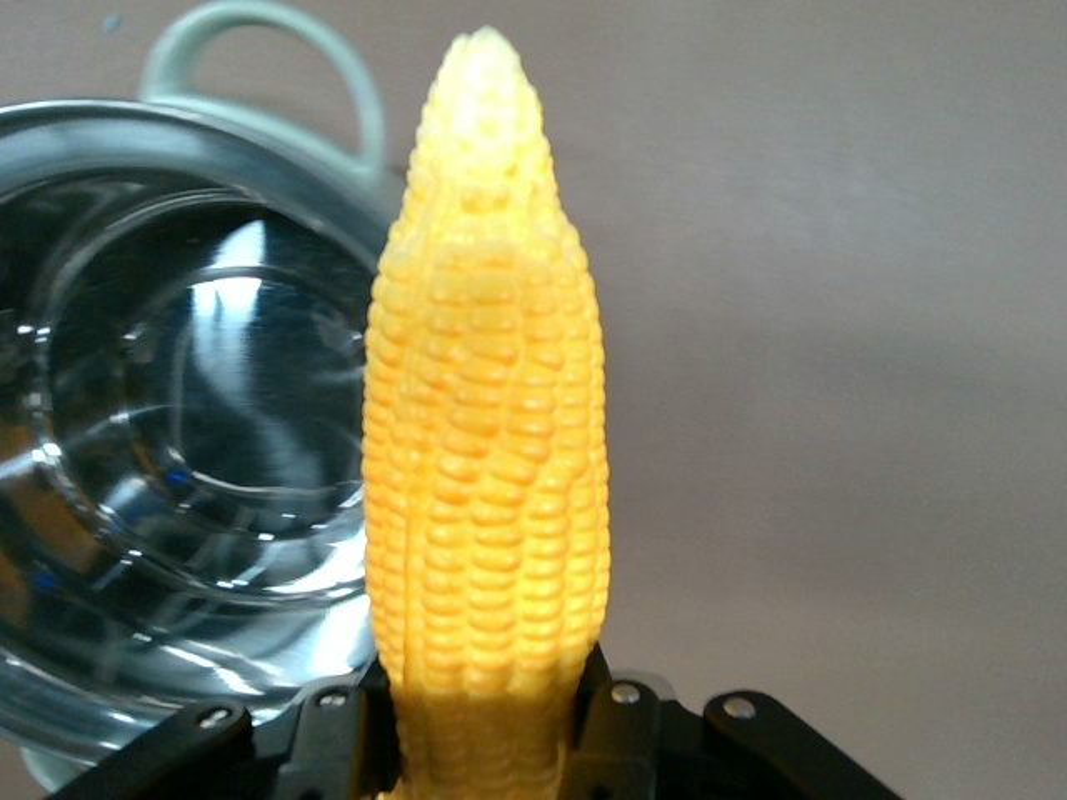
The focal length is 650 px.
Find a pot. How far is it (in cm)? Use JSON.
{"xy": [190, 240], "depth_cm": 26.8}
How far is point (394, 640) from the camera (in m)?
0.114
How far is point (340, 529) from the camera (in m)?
0.321
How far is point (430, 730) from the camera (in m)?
0.115
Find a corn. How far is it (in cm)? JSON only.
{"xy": [484, 409], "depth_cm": 10.0}
